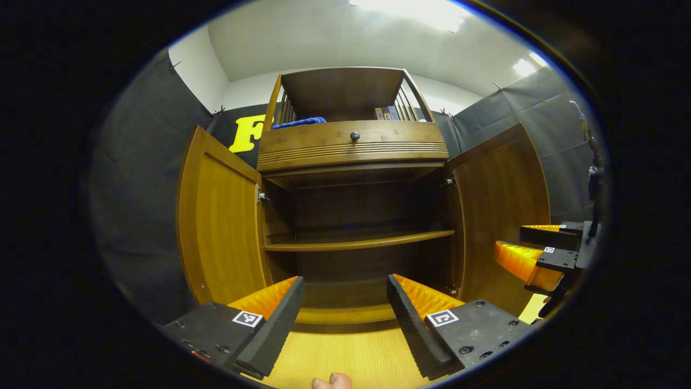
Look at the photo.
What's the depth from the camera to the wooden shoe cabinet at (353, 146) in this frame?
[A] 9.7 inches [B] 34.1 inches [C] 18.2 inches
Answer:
C
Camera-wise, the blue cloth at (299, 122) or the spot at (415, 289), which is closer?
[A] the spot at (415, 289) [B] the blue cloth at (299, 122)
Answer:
A
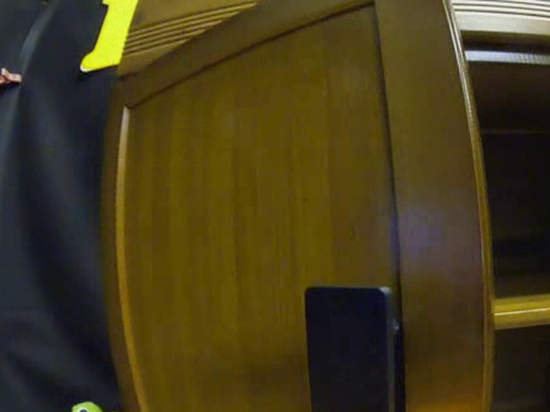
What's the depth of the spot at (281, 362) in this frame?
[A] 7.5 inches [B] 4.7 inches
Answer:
A
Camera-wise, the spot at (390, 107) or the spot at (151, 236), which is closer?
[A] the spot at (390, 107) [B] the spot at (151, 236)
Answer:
A
